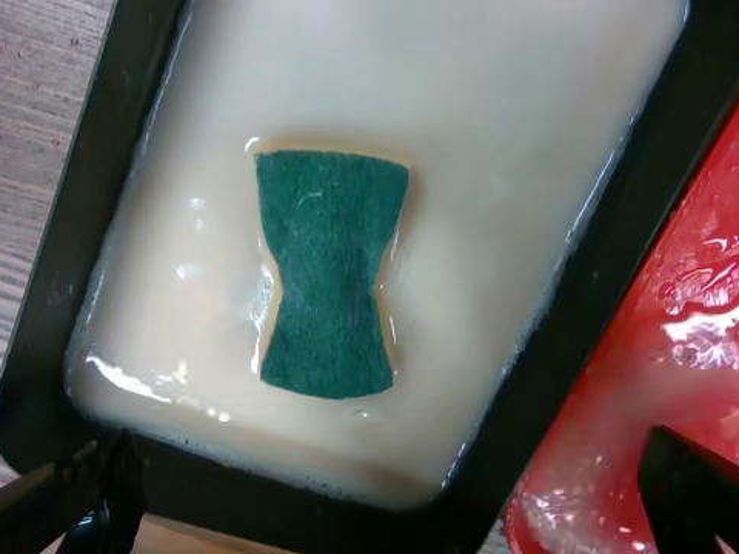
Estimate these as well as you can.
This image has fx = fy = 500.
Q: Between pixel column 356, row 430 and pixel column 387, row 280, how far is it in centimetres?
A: 6.8 centimetres
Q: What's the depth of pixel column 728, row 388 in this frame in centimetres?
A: 23.4 centimetres
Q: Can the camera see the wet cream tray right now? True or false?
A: true
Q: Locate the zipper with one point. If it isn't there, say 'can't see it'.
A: can't see it
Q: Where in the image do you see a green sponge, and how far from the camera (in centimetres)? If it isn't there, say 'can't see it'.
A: column 333, row 273, 18.4 centimetres
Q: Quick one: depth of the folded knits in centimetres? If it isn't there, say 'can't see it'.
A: can't see it
